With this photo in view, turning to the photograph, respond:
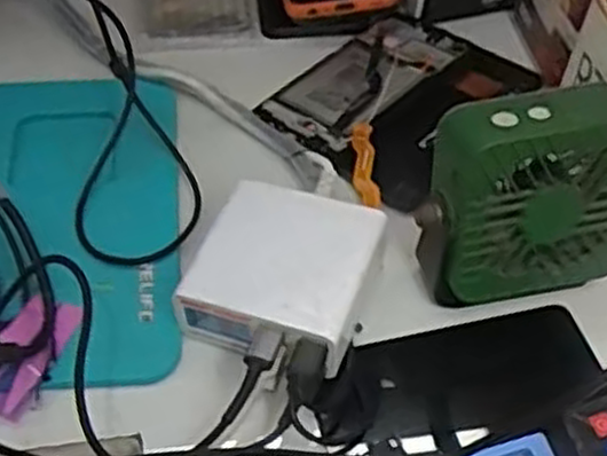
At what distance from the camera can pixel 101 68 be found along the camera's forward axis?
570mm

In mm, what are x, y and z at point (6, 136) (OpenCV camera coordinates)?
(-192, -59, 548)

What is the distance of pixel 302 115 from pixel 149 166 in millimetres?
106

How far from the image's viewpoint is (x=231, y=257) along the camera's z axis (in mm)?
430

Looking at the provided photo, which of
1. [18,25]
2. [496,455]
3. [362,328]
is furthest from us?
[18,25]

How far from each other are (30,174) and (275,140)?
15.6 cm

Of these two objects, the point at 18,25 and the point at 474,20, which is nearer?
the point at 18,25

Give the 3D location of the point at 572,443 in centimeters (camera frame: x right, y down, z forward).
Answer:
(11.9, 9.7, 38.6)

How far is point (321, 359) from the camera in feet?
1.328

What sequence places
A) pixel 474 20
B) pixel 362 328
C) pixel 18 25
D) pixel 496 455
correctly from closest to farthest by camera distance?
pixel 496 455 < pixel 362 328 < pixel 18 25 < pixel 474 20

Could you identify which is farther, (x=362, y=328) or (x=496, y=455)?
(x=362, y=328)

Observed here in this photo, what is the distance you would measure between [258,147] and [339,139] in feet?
0.165

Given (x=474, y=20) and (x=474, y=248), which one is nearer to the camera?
(x=474, y=248)

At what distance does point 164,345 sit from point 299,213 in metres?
0.098

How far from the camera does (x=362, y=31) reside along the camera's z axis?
60.8cm

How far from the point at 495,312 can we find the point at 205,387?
0.163m

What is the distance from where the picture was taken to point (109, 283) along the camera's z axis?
46.3 cm

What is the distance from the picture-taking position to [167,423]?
0.421 m

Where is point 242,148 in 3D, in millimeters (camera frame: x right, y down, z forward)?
(-38, -48, 529)

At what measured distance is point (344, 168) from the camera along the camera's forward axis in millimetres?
527

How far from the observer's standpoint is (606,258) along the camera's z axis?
457 millimetres

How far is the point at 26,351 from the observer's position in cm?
41.7

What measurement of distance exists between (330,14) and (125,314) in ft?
0.838
